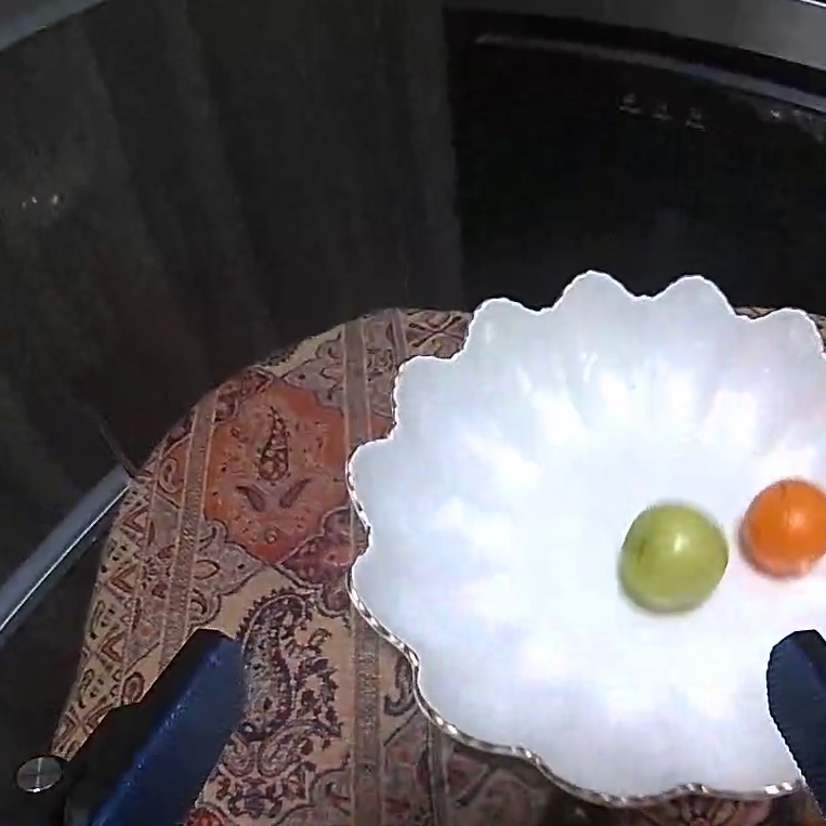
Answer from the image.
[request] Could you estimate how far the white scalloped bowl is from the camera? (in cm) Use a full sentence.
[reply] The white scalloped bowl is at a depth of 35.4 centimeters.
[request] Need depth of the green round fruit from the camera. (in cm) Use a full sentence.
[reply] The green round fruit lies at roughly 28.9 centimeters from the camera.
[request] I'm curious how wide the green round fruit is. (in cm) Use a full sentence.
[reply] The real-world width of the green round fruit is close to 4.8 centimeters.
